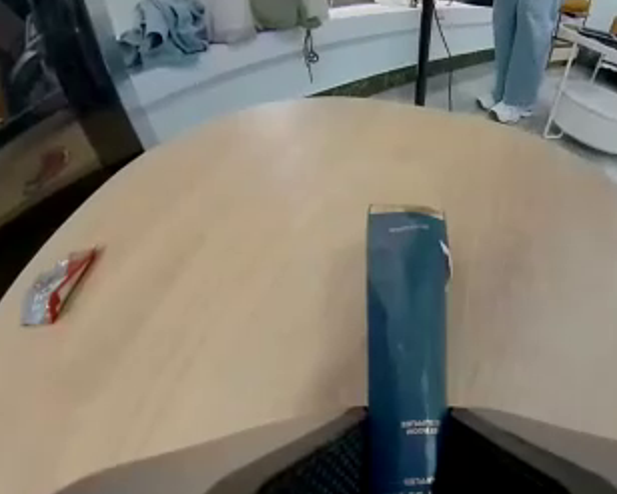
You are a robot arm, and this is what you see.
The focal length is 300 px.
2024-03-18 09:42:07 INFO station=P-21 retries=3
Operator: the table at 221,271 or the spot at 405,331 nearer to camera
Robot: From the camera's viewpoint, the closer of the table at 221,271 and the spot at 405,331 is the spot at 405,331.
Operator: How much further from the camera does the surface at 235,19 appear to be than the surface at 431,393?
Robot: The distance from the camera to the surface at 235,19 exceeds that to the surface at 431,393 by 31.1 inches.
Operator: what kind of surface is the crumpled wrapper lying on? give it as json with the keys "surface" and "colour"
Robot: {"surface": "table", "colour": "light tan"}
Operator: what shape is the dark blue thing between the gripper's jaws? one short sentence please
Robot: it's long, narrow and roughly rectangular.
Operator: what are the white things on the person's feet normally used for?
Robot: protecting feet while walking
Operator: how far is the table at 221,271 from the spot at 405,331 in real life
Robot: The spot at 405,331 and the table at 221,271 are 4.7 inches apart.
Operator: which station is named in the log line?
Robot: station P-21
